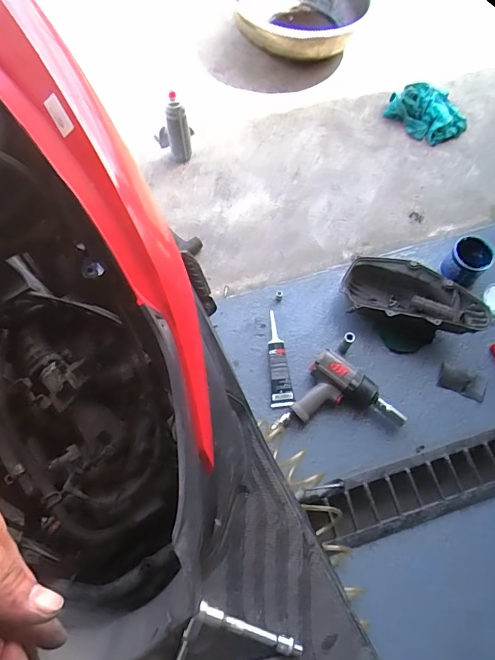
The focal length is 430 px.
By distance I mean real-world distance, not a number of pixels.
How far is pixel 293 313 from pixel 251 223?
302 millimetres

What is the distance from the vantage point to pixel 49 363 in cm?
57.6

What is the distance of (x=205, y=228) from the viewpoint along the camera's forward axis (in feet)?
4.08

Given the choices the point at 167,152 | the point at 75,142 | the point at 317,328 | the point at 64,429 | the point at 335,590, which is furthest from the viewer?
the point at 167,152

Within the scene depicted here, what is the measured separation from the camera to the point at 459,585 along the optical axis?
0.89m

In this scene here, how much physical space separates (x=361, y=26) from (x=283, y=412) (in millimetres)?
1225

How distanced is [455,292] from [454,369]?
0.19 meters

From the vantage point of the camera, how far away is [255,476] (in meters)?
0.66

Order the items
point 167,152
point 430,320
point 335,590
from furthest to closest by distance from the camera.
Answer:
1. point 167,152
2. point 430,320
3. point 335,590

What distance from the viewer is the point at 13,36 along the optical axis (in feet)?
1.22

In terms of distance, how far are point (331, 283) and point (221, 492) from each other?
2.411 feet

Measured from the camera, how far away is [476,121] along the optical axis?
135.4cm

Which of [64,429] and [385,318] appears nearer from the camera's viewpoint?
[64,429]

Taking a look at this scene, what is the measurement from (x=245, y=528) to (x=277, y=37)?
1410 millimetres

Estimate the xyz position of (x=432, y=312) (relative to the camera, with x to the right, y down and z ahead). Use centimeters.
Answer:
(45.3, -4.3, 105.4)

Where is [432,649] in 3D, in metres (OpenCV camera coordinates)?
(0.358, 0.619, 0.832)

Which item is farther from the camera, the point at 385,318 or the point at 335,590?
the point at 385,318

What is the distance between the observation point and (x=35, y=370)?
1.888 feet

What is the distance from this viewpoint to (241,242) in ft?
3.97

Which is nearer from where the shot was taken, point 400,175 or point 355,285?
point 355,285

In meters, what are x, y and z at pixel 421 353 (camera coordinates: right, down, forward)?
(0.436, 0.059, 1.081)

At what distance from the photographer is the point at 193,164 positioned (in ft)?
4.35

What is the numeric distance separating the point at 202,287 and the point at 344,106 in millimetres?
1019
